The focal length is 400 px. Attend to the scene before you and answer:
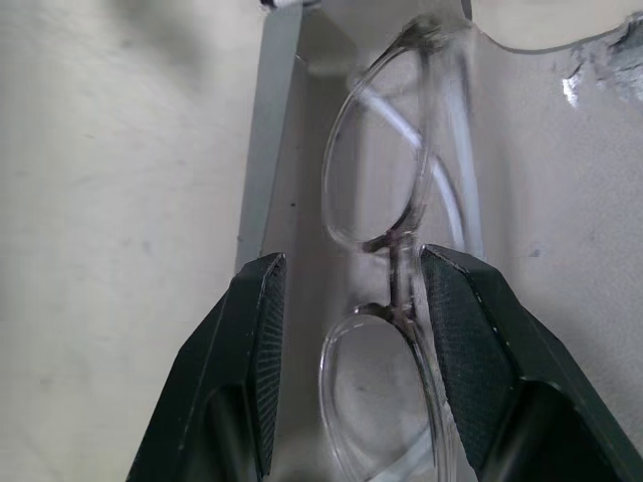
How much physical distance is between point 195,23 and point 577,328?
157 mm

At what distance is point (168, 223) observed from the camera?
0.140 metres

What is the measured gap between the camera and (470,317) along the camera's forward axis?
2.88 inches

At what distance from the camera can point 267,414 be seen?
7.1cm

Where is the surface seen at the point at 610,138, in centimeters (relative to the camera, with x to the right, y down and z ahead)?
(7.4, -2.6, 9.8)

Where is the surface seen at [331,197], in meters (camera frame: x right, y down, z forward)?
(0.005, -0.014, 0.128)

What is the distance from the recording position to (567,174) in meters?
0.100

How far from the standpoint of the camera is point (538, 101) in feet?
0.326

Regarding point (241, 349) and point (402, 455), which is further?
point (402, 455)

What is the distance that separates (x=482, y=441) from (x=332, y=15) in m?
0.121

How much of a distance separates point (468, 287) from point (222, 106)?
0.104m

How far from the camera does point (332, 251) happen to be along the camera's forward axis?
0.401ft

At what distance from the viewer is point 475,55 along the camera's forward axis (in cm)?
11.0

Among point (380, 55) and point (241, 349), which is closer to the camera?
point (241, 349)

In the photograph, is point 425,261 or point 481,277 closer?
point 481,277

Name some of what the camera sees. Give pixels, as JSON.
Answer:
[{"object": "glasses", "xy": [388, 252]}]

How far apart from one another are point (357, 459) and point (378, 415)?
1.5cm

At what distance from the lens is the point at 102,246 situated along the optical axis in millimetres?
148
